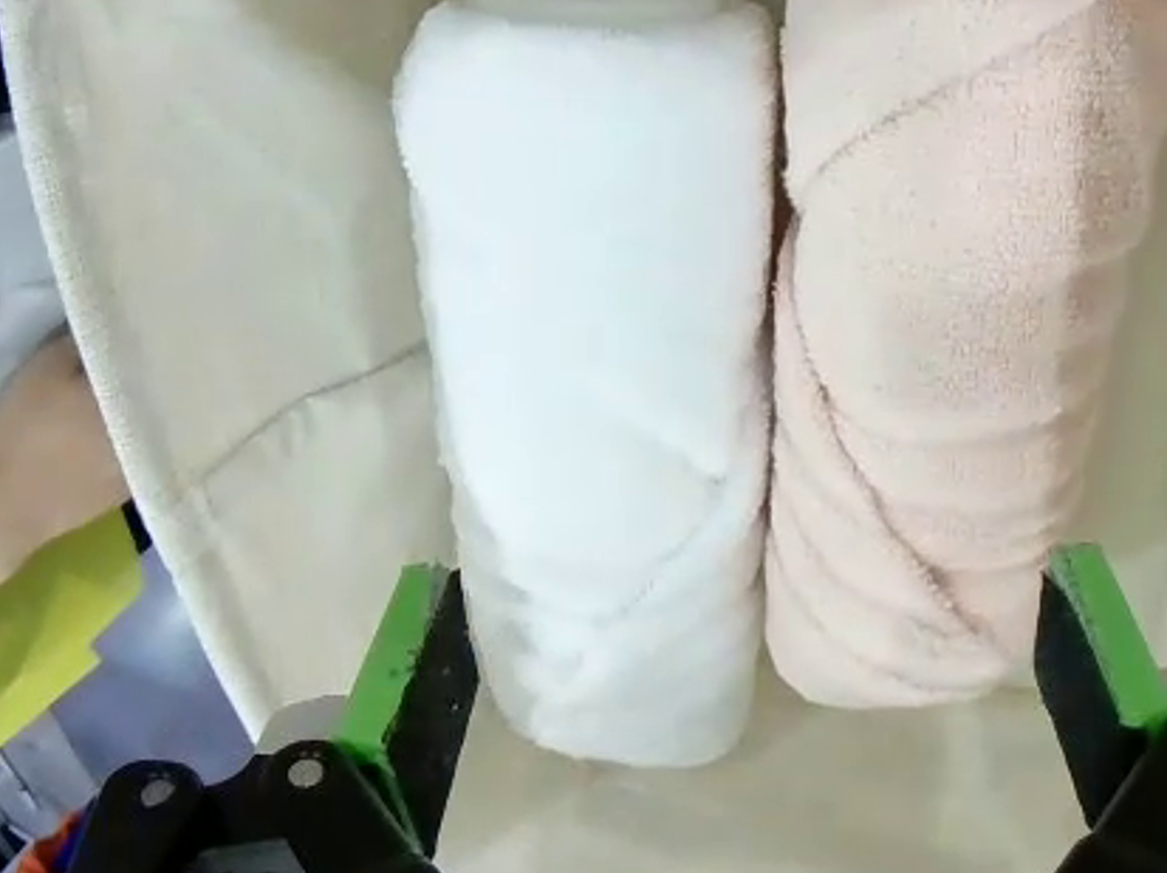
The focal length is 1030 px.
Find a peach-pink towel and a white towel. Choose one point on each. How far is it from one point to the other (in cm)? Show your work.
Peach-pink towel: pixel (953, 196), depth ≈ 17.8 cm
White towel: pixel (591, 334), depth ≈ 19.7 cm
Offset in the image plane ≈ 7.1 cm
Depth offset = 19.7 - 17.8 = 1.9 cm
Distance = √(offset in the image plane² + depth offset²) = √(7.1² + 1.9²) = 7.3 cm
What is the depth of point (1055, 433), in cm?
19.5
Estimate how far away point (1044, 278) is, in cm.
18.0
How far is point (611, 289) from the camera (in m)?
0.193
